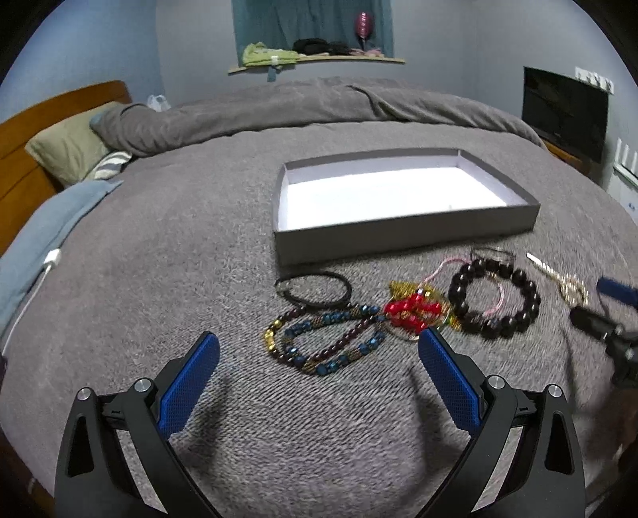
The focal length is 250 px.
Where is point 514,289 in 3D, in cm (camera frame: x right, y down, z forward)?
(16.1, 2.1, 15.3)

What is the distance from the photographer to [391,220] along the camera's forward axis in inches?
7.18

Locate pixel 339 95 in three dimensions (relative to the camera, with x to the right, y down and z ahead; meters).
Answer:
(0.066, -0.539, 0.654)

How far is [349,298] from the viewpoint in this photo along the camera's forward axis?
0.17 meters

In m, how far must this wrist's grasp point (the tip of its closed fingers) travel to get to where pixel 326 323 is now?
0.03

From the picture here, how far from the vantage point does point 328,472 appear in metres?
0.08

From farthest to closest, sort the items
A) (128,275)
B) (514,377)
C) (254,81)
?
1. (254,81)
2. (128,275)
3. (514,377)

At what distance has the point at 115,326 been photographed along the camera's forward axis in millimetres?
162

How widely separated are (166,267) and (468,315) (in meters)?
0.28

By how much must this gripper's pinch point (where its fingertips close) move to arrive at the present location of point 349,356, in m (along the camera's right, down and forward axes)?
(0.018, 0.019, 0.003)

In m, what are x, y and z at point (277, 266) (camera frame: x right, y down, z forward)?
(-0.036, 0.003, 0.212)

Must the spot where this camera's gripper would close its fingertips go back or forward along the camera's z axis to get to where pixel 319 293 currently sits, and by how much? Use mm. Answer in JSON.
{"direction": "forward", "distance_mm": 50}

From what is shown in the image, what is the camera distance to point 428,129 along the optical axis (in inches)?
22.43

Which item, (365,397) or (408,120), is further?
(408,120)

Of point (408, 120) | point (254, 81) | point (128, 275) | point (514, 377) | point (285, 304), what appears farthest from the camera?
point (254, 81)

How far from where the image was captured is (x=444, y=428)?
0.297ft

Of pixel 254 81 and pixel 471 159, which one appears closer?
pixel 471 159

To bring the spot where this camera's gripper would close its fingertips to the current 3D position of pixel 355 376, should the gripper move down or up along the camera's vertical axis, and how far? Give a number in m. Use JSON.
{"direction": "down", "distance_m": 0.028}

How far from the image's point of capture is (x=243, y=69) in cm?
159.3

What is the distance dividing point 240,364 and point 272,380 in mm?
24

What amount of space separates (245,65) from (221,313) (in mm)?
2294

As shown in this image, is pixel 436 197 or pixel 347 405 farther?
pixel 436 197

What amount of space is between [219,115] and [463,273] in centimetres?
83.4

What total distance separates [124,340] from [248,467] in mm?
146

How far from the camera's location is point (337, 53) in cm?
170.0

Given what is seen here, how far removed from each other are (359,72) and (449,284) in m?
2.38

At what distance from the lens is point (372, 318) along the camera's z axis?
0.16m
